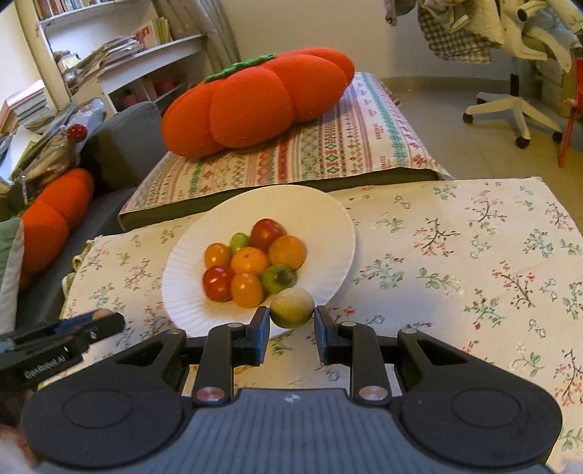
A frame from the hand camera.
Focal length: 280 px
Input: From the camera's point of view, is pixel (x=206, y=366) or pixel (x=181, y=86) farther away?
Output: pixel (x=181, y=86)
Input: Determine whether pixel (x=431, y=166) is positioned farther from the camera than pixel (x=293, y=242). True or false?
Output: true
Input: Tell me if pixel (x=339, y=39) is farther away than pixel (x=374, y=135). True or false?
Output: true
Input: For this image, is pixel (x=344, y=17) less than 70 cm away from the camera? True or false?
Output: false
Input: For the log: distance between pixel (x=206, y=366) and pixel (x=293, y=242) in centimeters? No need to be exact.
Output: 21 cm
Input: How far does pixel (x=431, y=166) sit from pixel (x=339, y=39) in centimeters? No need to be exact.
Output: 164 cm
